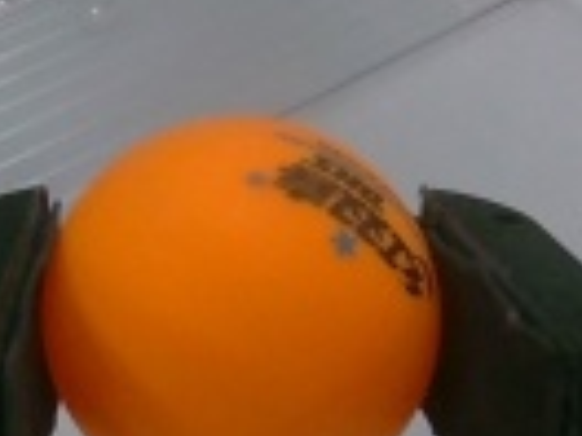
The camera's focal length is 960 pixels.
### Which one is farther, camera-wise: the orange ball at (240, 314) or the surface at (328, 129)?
The surface at (328, 129).

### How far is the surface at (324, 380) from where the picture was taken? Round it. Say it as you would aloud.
Eight centimetres.

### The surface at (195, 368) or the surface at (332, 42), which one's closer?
The surface at (195, 368).

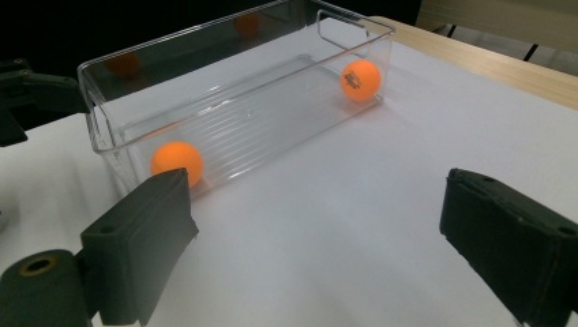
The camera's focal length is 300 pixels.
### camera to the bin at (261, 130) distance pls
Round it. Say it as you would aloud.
Twenty-four centimetres.

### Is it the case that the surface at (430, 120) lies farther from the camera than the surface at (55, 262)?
Yes.

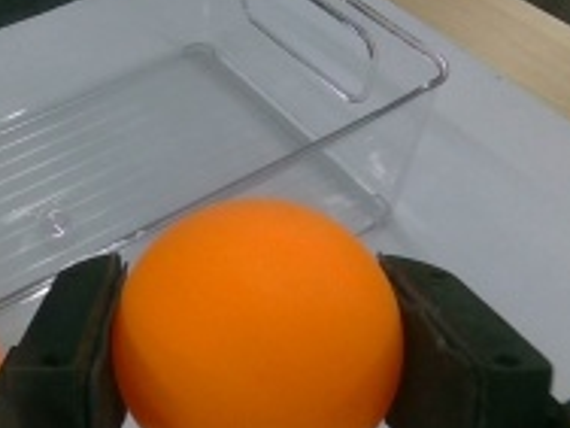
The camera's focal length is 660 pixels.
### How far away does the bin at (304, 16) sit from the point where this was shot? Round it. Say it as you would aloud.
Twenty-nine centimetres.

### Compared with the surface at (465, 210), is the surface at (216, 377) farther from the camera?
No.

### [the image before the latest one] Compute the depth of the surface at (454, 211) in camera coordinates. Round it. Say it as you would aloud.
Nine centimetres.

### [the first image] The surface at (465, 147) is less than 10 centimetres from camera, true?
No.

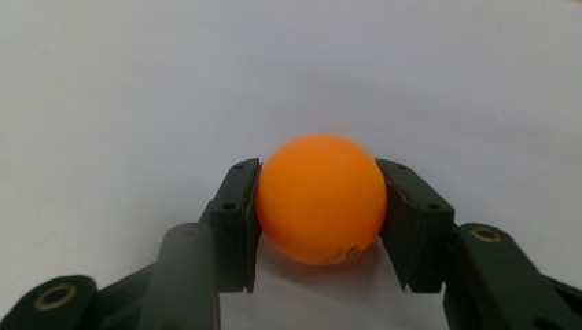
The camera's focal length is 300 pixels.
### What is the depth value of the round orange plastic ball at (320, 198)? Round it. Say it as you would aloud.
Seven centimetres.

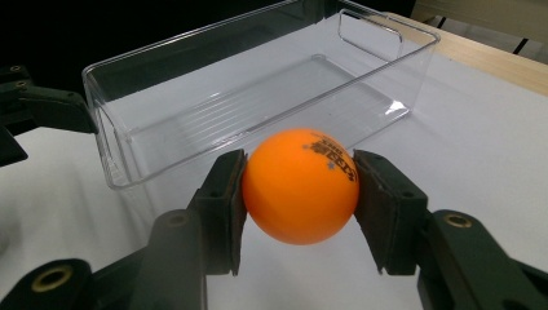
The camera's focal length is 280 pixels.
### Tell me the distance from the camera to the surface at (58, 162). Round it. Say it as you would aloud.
Twenty-seven centimetres.

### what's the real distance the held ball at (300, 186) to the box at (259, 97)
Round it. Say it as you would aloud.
Twenty-five centimetres.

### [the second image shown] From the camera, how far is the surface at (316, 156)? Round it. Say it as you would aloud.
Twenty-seven centimetres.

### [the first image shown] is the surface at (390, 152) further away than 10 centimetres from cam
Yes.

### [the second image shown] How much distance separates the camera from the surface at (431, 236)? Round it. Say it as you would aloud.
Twenty centimetres.

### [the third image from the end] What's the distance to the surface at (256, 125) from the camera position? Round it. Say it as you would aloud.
Thirty-two centimetres.

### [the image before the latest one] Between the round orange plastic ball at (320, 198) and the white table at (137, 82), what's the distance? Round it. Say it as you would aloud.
Eleven centimetres.

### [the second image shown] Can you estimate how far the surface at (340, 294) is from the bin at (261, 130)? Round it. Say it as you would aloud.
Fourteen centimetres.

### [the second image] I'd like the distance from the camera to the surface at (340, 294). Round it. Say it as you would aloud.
Eighteen centimetres.

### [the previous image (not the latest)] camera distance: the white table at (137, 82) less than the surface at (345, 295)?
No.

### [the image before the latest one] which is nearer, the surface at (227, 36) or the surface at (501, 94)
The surface at (501, 94).

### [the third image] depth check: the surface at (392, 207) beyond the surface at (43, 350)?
Yes.

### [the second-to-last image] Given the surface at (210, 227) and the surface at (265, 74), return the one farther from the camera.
The surface at (265, 74).

